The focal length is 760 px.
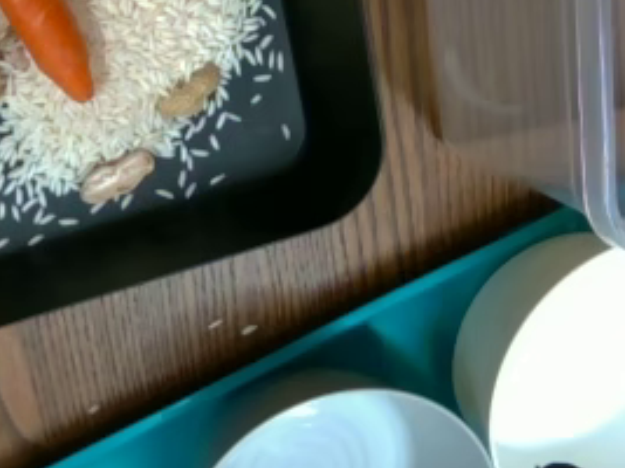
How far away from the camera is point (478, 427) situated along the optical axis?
0.298 metres

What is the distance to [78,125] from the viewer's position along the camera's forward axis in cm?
24.2

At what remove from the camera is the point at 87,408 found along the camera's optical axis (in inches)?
10.96

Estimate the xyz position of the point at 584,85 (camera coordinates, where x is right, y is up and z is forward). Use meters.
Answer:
(0.065, 0.036, 0.200)

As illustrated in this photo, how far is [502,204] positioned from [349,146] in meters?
0.088

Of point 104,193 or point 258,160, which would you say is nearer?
point 104,193

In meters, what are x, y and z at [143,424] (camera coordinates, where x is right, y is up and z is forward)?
(-0.062, -0.070, 0.273)

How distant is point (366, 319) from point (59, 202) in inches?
5.02

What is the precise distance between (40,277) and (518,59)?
16.1cm

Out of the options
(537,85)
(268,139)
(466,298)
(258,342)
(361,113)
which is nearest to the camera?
(537,85)

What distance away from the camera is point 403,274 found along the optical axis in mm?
312

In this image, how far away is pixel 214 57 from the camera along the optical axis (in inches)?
10.00

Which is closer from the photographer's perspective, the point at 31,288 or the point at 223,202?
the point at 31,288

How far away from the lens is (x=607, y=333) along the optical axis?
1.137 ft

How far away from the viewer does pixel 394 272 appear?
0.310 meters

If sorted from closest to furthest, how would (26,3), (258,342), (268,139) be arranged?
(26,3)
(268,139)
(258,342)

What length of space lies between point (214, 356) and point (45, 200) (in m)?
0.090

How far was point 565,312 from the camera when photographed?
13.24 inches

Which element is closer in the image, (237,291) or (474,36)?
(474,36)

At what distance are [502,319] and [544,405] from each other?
77 millimetres

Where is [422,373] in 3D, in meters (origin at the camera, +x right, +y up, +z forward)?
(0.043, -0.056, 0.323)

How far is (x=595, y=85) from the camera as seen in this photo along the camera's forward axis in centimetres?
20.0

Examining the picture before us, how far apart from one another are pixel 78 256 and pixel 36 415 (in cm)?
6.8
